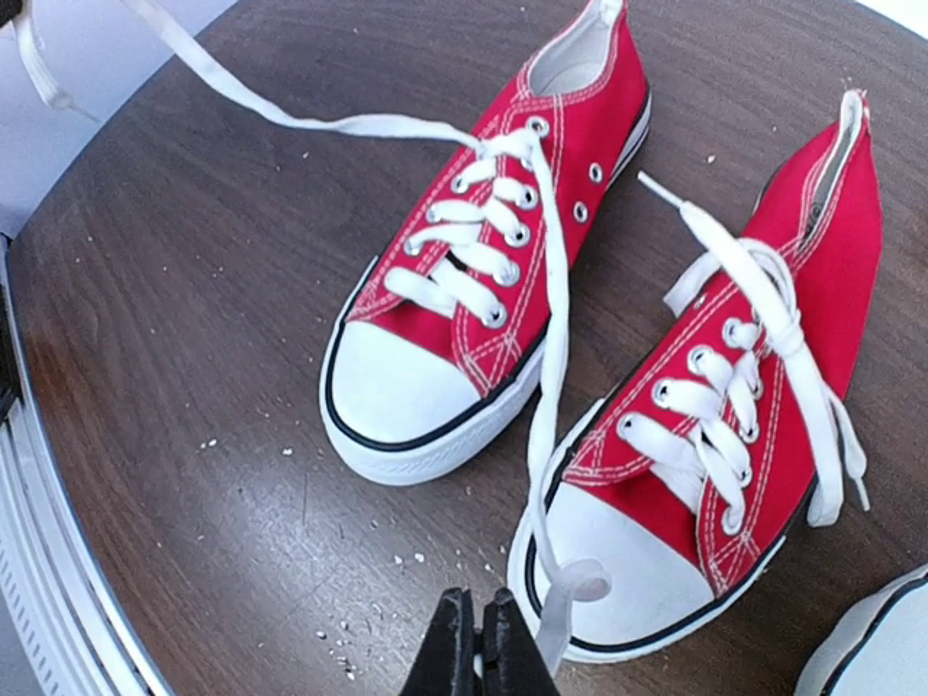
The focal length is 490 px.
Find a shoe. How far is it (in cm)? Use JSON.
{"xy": [672, 493], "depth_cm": 14.6}
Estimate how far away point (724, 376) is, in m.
0.14
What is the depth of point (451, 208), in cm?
18.9
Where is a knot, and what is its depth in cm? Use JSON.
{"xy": [788, 341], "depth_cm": 14.0}
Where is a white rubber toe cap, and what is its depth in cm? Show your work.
Location: (398, 392)
Opposite edges: (373, 440), (419, 348)
Size in pixels = sqrt((419 - 373)**2 + (440 - 348)**2) = 103 px
True size ~ 3.7 cm
Distance = focal length * true size / size in pixels = 490 * 3.7 / 103 = 17.6 cm
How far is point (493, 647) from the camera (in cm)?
7.0
